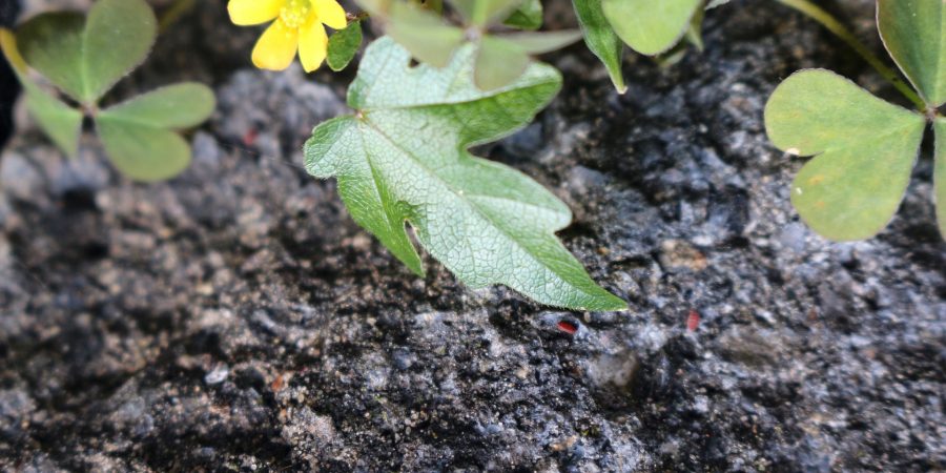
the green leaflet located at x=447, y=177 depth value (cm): 8.8
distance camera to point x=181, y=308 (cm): 10.1
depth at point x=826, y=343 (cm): 8.7
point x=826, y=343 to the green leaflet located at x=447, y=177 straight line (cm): 3.3
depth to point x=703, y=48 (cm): 10.0
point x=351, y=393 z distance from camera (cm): 8.6
